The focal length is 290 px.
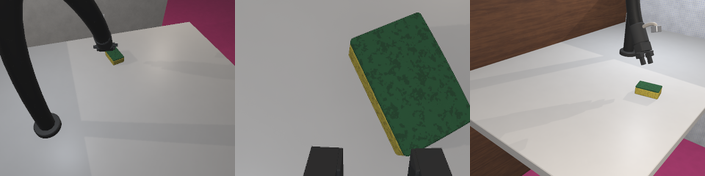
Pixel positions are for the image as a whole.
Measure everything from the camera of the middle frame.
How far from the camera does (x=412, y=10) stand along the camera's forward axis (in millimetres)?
237

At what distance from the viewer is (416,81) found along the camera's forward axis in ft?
0.625

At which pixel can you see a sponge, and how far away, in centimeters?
(409, 84), 19.0 centimeters

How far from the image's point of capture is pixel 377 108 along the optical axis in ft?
0.663

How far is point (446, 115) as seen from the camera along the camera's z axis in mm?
187
